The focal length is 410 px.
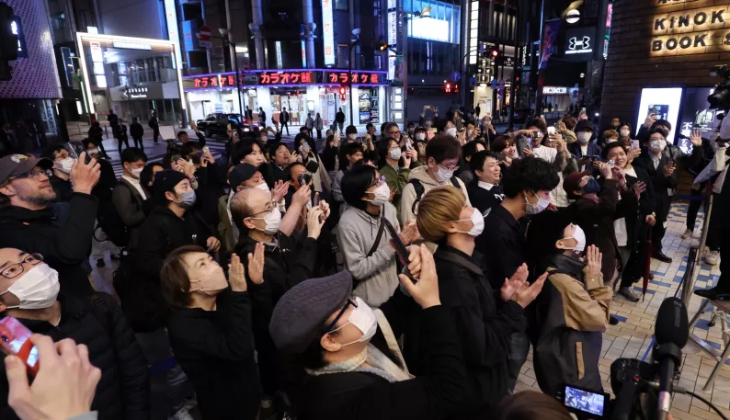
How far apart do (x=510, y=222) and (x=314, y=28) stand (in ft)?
105

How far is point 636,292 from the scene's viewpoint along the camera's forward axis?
537 cm

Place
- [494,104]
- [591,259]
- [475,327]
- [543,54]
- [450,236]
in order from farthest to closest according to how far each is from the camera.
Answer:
[494,104] > [543,54] > [591,259] > [450,236] > [475,327]

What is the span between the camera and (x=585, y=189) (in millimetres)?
3646

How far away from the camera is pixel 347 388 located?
1.45 m

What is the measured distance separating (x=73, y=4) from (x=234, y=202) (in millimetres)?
54583

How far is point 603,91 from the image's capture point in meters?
10.9

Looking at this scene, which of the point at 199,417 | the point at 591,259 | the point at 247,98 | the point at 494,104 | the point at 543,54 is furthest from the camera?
the point at 494,104

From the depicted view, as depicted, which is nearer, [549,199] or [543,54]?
[549,199]

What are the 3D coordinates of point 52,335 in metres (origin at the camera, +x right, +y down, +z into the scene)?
(-1.48, 0.60, 1.96)

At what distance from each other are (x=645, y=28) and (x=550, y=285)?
10.0 metres

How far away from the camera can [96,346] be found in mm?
2100

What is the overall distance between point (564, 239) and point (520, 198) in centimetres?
49

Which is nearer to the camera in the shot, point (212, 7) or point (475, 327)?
point (475, 327)

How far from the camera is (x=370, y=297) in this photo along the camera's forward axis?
319 cm

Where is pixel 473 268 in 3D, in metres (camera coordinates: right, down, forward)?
(0.58, 0.31, 2.16)

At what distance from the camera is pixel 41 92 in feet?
68.0

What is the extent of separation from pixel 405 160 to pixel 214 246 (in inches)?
139

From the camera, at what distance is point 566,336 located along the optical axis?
8.56 ft

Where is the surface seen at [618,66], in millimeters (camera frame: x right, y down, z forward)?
(6334, -3567, 10305)

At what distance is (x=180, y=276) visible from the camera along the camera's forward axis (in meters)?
2.35

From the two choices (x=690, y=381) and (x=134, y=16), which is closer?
(x=690, y=381)

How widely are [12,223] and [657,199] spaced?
22.9ft
